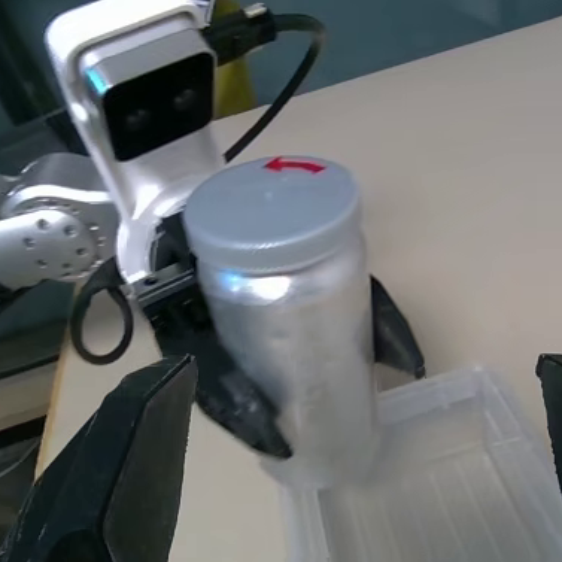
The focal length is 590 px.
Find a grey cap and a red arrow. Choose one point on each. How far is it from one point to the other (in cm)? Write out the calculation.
Grey cap: pixel (275, 215), depth ~ 15.6 cm
Red arrow: pixel (275, 164), depth ~ 17.3 cm
Difference across the image ~ 1.9 cm
Depth difference = 17.3 - 15.6 = 1.7 cm
Straight-line distance = sqrt(difference across the image**2 + depth difference**2) = sqrt(1.9**2 + 1.7**2) = 2.5 cm
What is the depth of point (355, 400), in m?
0.194
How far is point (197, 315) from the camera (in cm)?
20.9
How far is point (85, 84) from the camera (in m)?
0.185
